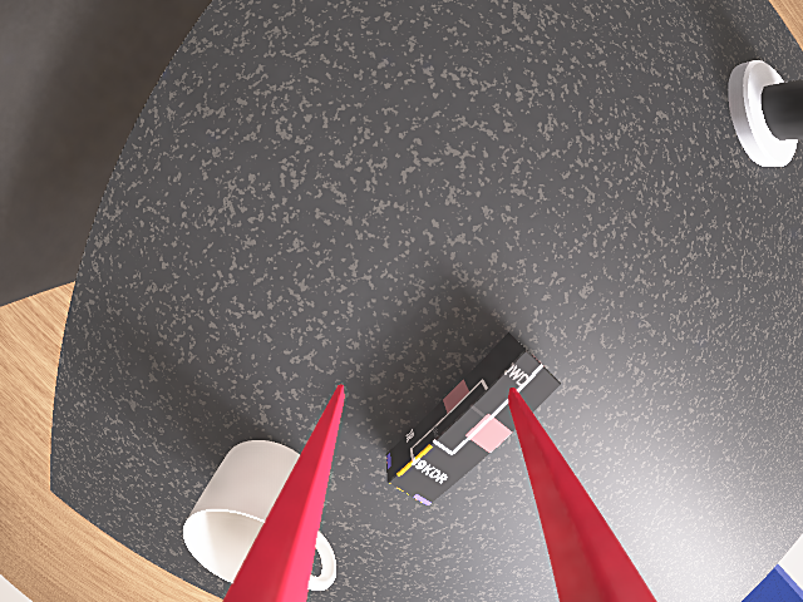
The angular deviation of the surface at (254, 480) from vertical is 2 deg.
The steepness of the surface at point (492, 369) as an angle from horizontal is 90 deg.
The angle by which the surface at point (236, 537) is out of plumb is 2 deg.
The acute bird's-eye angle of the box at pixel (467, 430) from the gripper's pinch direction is 50 deg.
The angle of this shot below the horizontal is 76 deg.
